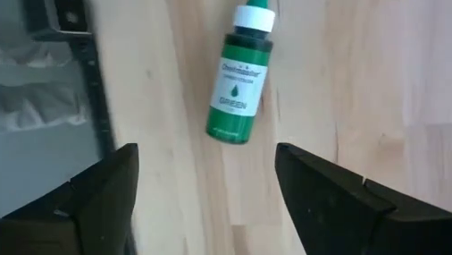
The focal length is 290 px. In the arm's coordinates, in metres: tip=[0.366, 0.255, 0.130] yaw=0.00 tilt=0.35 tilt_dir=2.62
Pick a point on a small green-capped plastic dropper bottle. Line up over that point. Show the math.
Small green-capped plastic dropper bottle: pixel (242, 78)
Going straight down, the gripper lands at: (244, 111)
Error right in the picture ≈ -0.002 m
Error up in the picture ≈ 0.022 m
Picture right, in the arm's axes = (cos(yaw), sin(yaw)) = (cos(0.00), sin(0.00)) = (1.000, 0.000)
Picture up, in the arm's axes = (-sin(yaw), cos(yaw)) = (0.000, 1.000)
Move = error right × picture right + error up × picture up = -0.002 × (1.000, 0.000) + 0.022 × (0.000, 1.000) = (-0.002, 0.022) m
Target = tip + move = (0.366, 0.255) + (-0.002, 0.022) = (0.364, 0.277) m
Length of the move = √((-0.002)² + 0.022²) = 0.022 m
Lined up to begin with (within 0.02 m)? 0.022 ≥ 0.02, so no
